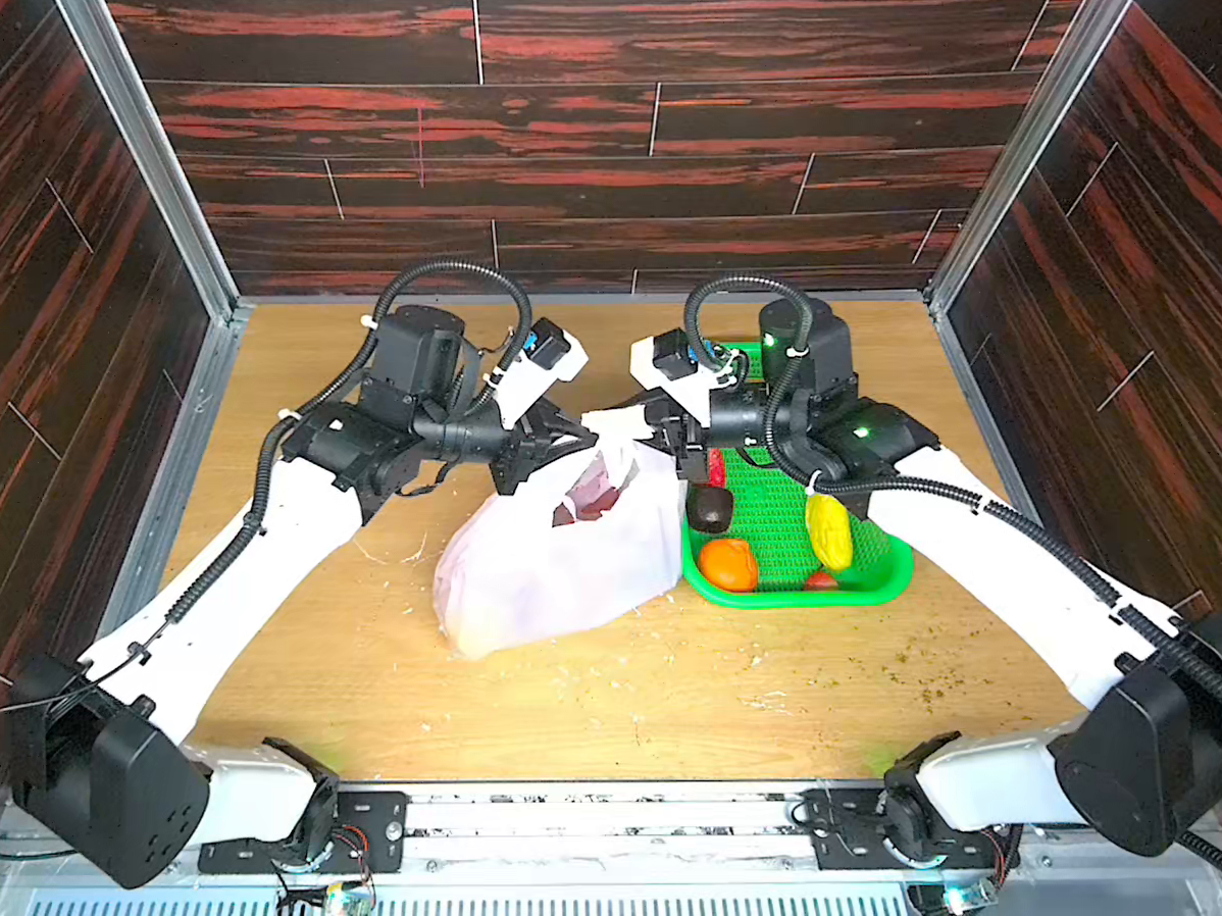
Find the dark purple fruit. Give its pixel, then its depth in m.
(709, 510), 0.926 m
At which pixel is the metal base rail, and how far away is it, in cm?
(508, 849), 75.5 cm
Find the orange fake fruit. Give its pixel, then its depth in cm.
(729, 564), 86.7 cm
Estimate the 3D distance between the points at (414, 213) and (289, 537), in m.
0.707
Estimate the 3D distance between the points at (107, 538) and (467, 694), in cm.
50.5
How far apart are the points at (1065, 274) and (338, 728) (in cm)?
104.7
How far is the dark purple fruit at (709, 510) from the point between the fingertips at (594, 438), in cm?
29.4
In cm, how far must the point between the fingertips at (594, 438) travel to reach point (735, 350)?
16.7
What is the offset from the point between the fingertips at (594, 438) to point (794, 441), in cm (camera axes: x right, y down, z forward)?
15.2, -0.7, -10.7
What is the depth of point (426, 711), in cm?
83.5
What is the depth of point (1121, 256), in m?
0.860
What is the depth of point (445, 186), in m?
1.068
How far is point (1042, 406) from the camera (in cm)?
100.4
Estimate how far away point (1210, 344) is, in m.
0.745
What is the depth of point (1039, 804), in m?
0.530
